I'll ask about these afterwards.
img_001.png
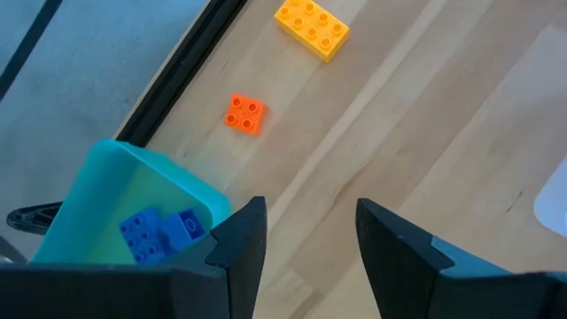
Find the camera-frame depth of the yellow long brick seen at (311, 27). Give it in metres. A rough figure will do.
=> It's about 0.26 m away.
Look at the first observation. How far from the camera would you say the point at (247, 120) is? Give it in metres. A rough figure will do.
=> Around 0.27 m.
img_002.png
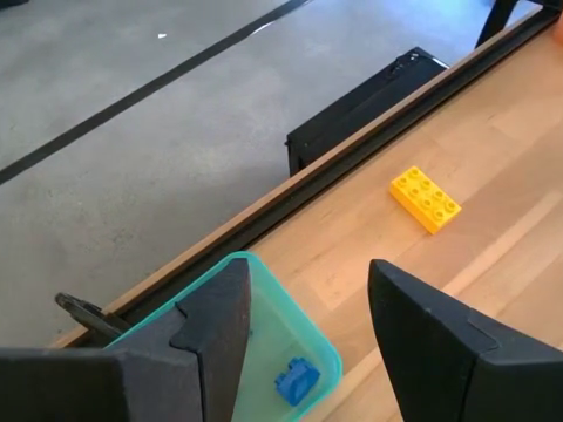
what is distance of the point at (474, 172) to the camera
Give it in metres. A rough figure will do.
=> 0.41 m.
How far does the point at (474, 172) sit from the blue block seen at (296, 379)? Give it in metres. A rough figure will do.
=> It's about 0.29 m.
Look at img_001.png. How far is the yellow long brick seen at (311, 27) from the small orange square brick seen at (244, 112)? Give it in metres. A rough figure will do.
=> 0.10 m or so.
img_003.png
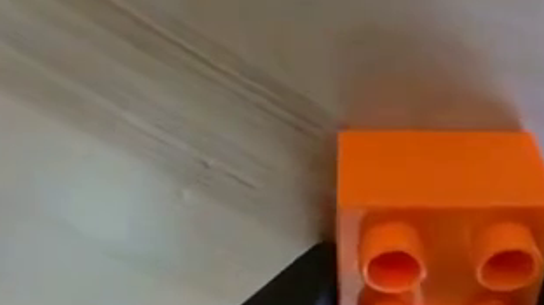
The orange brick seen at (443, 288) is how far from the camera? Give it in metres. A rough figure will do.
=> 0.08 m from the camera.
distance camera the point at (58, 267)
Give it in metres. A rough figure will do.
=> 0.12 m or so.
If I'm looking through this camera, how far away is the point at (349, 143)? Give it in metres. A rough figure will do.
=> I'd estimate 0.09 m.
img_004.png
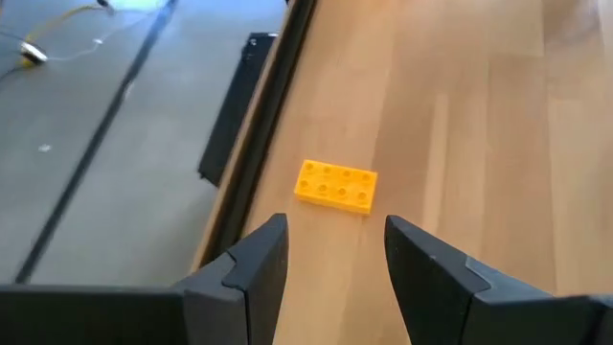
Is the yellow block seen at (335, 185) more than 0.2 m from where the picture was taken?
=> yes
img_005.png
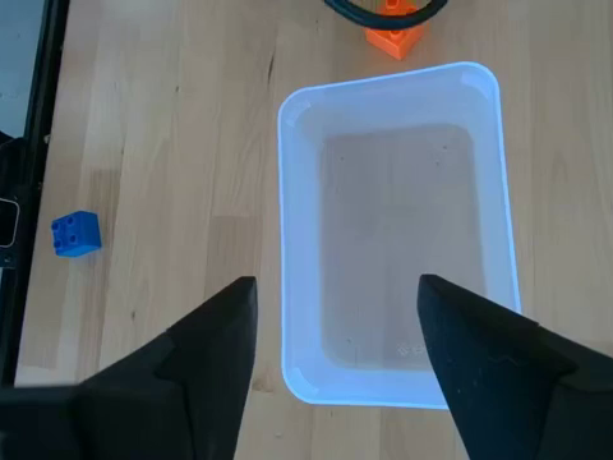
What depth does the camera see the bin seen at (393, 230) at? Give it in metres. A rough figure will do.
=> Estimated at 0.29 m.
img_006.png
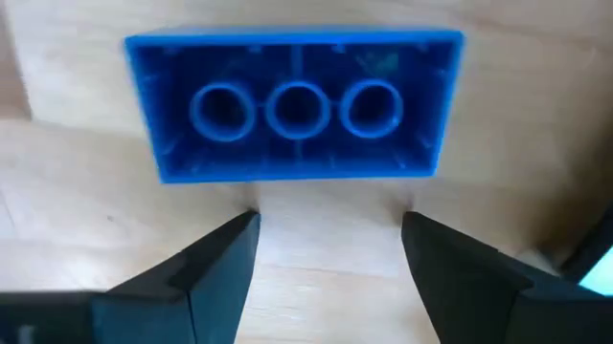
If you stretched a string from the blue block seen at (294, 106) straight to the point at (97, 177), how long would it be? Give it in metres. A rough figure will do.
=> My estimate is 0.08 m.
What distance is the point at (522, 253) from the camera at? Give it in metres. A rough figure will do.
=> The depth is 0.13 m.
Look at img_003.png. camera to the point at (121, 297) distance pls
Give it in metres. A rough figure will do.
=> I'd say 0.12 m.
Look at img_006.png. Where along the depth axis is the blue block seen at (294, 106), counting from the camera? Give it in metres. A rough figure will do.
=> 0.08 m, roughly.
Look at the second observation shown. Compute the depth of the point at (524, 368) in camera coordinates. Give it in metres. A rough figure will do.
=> About 0.05 m from the camera.
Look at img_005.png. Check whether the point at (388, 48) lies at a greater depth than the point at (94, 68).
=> no
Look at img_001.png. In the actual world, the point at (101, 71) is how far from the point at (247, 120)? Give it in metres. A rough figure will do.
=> Straight line: 1.23 m.
